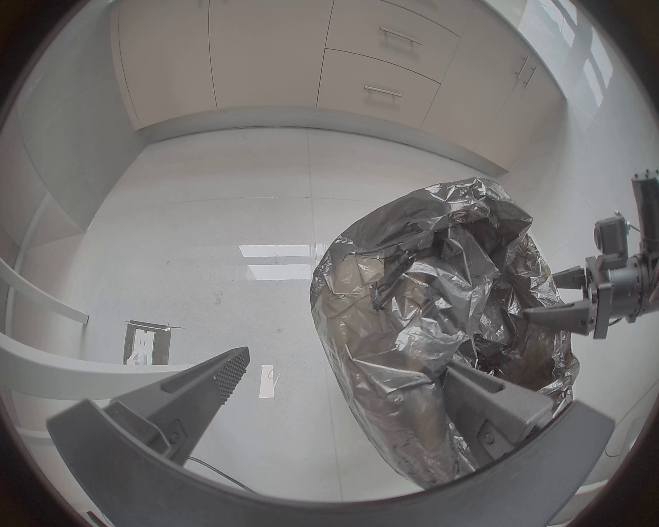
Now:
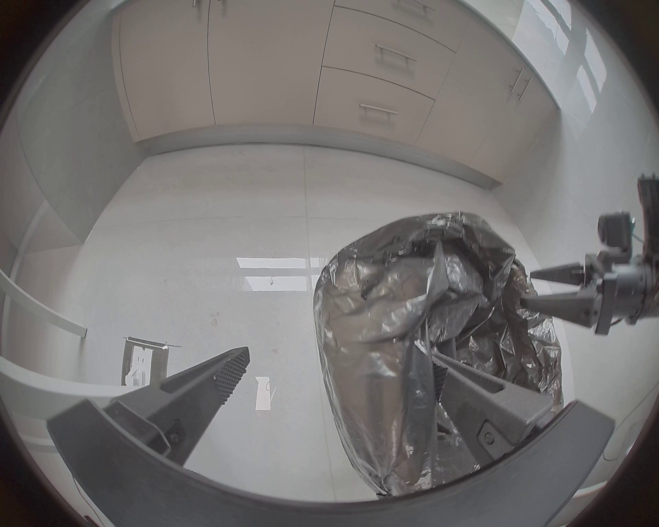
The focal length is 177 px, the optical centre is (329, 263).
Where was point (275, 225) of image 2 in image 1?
[279, 206]
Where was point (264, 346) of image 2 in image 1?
[269, 326]
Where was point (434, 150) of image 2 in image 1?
[439, 134]
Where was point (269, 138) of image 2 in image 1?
[272, 122]
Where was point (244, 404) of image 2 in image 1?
[247, 386]
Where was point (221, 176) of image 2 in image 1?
[224, 159]
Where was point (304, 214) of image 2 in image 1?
[308, 194]
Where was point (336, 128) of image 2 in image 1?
[340, 111]
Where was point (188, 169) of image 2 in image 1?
[190, 154]
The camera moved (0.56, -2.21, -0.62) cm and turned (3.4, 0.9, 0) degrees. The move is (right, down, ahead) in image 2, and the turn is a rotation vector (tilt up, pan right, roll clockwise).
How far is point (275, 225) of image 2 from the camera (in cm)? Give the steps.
Same point in image 1: (279, 206)
Lens distortion: small
Without the rotation = (279, 206) rotated by (-3.4, -0.9, 0) degrees = (277, 217)
Shift in y = 217 − 225 = -8 px, too small to triangulate
Estimated depth ≈ 42.6 cm
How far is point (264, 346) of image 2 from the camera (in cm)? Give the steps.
Same point in image 1: (269, 326)
Lens distortion: too large to triangulate
Estimated depth ≈ 28.2 cm
